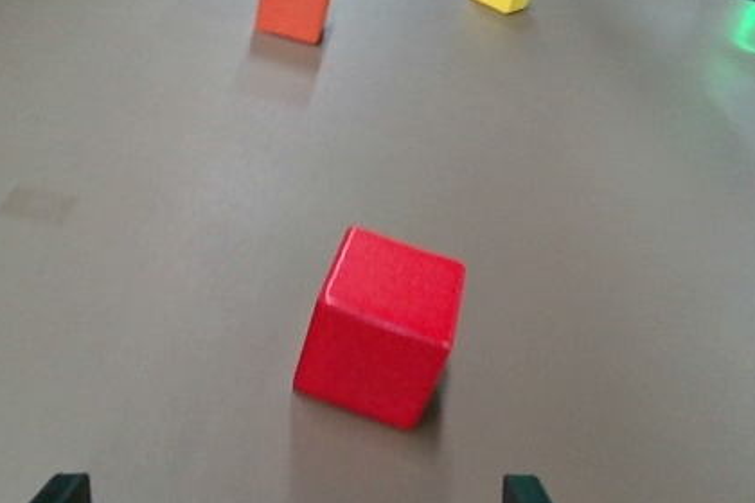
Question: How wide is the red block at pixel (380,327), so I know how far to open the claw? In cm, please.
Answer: 5.0

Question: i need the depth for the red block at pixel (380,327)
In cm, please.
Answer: 24.2

